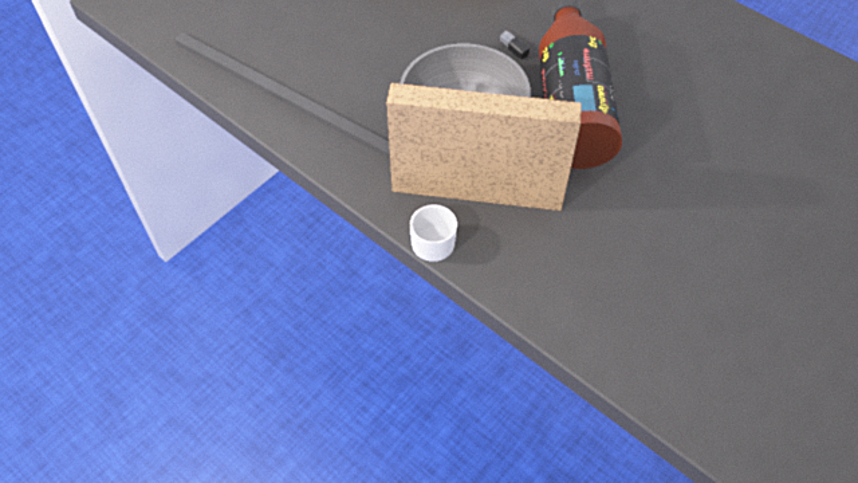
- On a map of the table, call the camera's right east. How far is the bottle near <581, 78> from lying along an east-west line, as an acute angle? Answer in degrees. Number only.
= 90
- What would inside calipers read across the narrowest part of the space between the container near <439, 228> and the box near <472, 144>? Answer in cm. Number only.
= 3.3
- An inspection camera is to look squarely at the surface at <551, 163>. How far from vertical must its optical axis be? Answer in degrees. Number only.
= 90
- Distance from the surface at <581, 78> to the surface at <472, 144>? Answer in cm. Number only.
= 14.6
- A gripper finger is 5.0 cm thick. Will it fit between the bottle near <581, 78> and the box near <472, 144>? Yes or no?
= No.
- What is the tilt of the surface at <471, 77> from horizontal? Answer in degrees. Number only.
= 54
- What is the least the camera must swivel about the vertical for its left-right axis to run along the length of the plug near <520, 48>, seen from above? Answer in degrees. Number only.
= 53
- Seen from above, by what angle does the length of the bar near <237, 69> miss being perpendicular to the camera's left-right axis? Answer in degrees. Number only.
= 56
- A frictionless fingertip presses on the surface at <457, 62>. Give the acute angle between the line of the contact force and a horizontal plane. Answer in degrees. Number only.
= 21
